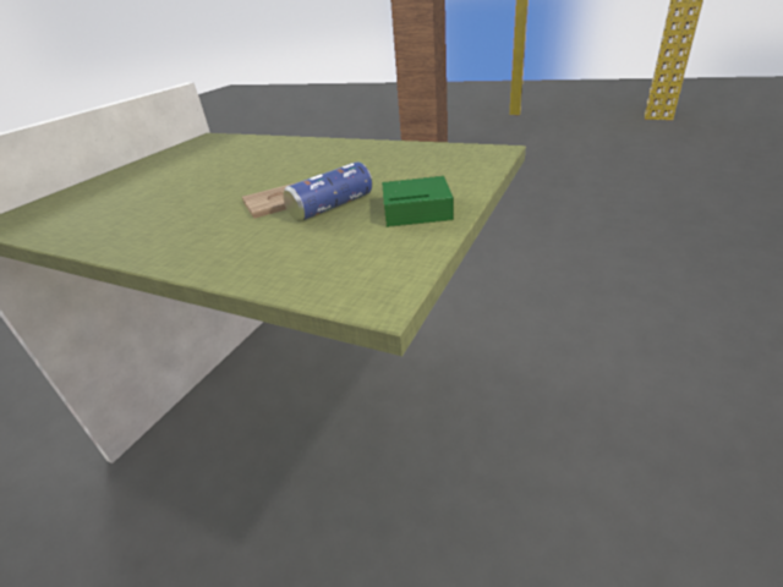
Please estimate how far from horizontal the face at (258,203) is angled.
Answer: ~1°.
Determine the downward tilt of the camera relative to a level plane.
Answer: ~34°.
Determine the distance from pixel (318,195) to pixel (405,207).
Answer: ~13.2 cm.
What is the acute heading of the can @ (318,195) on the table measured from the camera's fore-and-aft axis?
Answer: ~53°.
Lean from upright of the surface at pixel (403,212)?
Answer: ~0°.
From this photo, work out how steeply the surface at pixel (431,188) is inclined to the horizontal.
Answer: ~1°.
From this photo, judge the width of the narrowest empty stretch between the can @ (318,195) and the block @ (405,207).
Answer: ~2.8 cm.
